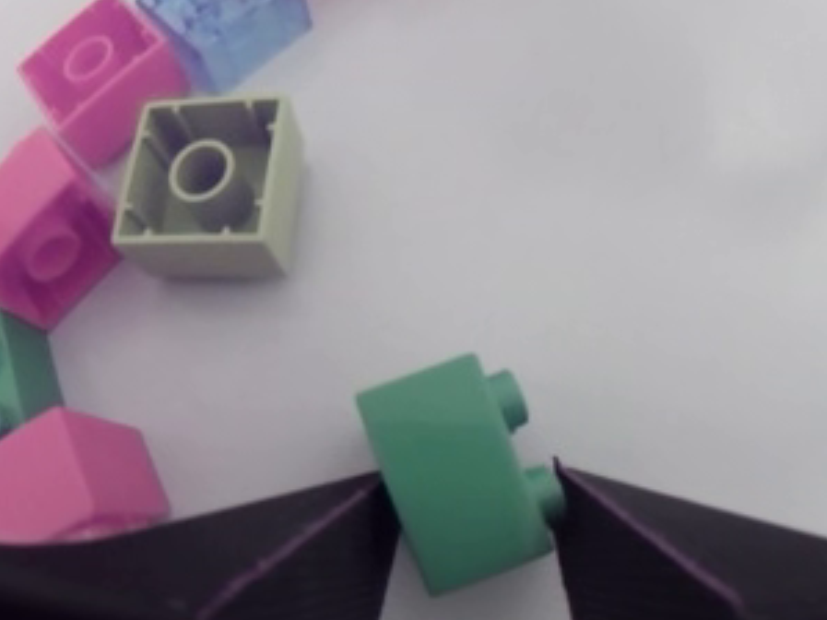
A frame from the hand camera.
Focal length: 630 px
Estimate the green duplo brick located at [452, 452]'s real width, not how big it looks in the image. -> approx. 0.019 meters
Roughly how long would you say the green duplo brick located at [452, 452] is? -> approx. 0.031 meters
